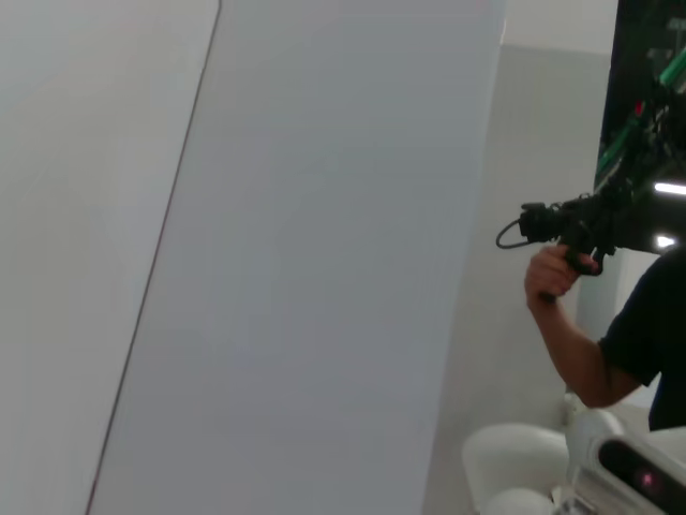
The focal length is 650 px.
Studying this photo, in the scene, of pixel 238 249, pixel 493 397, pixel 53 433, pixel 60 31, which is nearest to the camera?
pixel 60 31

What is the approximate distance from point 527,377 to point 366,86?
95.3 cm

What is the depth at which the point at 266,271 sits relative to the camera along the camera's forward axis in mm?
816

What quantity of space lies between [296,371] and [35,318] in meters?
0.30

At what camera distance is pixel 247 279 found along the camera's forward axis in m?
0.82

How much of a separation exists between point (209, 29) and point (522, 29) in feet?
3.65

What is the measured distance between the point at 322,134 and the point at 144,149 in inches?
8.80

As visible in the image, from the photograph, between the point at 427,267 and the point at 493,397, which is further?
the point at 493,397

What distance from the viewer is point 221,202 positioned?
834 millimetres

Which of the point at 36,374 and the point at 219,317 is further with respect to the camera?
the point at 219,317

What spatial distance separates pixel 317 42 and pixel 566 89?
1.03m

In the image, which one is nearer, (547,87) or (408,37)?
(408,37)

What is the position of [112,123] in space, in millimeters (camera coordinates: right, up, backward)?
(-230, 140, -676)

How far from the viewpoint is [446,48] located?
2.780ft

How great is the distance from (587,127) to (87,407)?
4.565 ft

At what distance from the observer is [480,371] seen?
1.55 metres

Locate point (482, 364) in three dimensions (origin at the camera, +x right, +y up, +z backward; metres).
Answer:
(0.349, -0.247, -1.553)

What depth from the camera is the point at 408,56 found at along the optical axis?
0.85 meters

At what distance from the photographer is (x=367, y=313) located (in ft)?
2.62

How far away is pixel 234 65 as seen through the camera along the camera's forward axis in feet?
2.83

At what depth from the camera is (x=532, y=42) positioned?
1.71m

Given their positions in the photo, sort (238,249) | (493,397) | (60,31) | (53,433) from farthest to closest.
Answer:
(493,397), (238,249), (53,433), (60,31)

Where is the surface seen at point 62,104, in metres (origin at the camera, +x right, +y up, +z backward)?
(-0.245, 0.140, -0.591)
